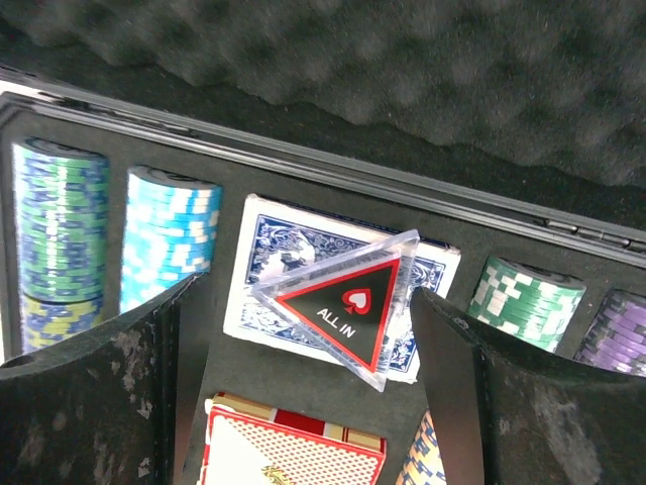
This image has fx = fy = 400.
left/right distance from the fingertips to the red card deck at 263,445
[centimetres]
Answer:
2.6 centimetres to the left
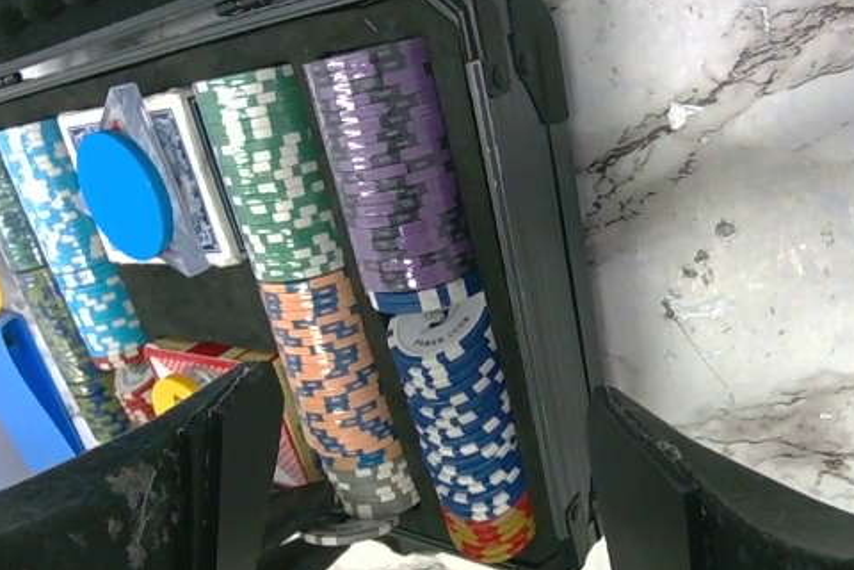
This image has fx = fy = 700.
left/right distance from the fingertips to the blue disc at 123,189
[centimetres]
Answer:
11.5 centimetres to the left
